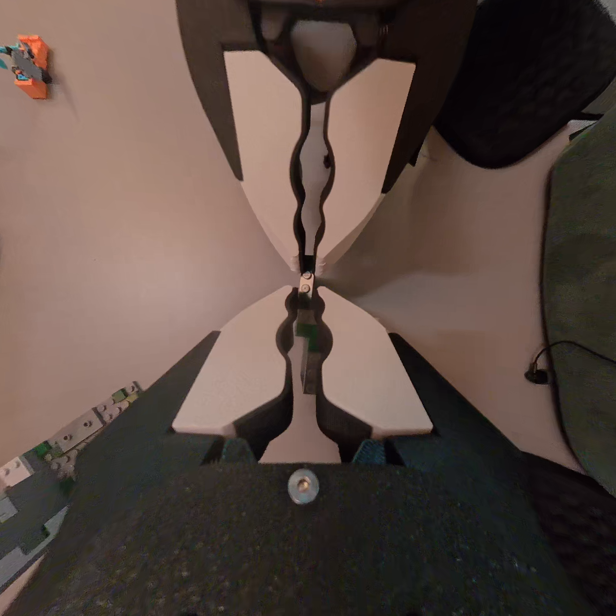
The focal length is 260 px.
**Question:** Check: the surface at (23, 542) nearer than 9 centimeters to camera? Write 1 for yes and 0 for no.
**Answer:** 0

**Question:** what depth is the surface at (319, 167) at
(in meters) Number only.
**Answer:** 0.223

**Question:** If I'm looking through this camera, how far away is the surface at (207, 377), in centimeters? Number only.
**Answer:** 7.6

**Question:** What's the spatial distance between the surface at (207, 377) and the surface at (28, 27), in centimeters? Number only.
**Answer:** 34.9

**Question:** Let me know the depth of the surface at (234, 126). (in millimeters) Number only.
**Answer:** 100

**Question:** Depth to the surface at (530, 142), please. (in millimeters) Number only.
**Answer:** 219

